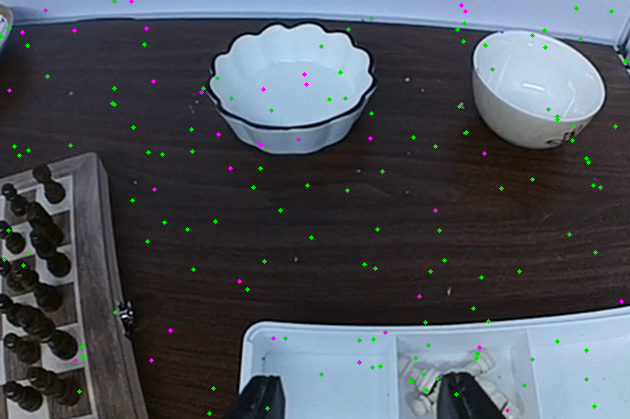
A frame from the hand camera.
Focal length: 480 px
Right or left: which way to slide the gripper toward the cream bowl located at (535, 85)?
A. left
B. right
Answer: B.
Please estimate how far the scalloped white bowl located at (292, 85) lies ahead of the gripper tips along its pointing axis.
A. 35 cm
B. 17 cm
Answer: A.
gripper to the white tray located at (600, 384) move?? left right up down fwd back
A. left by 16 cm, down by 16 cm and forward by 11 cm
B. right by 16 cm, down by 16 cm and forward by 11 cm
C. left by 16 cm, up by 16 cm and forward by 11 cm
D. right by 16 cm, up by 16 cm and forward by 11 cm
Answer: B.
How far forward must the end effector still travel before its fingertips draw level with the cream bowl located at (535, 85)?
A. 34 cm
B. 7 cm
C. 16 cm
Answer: A.
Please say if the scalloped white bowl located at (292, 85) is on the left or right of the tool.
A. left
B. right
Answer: A.
